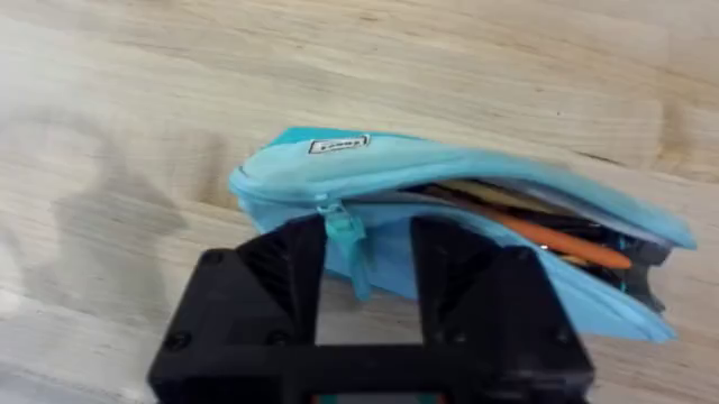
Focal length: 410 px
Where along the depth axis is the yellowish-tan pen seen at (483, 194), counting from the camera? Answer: The yellowish-tan pen seen at (483, 194) sits about 22.1 centimeters away.
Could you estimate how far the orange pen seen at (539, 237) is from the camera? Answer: Its depth is about 22.1 centimeters.
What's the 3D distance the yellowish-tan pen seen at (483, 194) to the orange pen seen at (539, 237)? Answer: Roughly 3.8 centimeters.
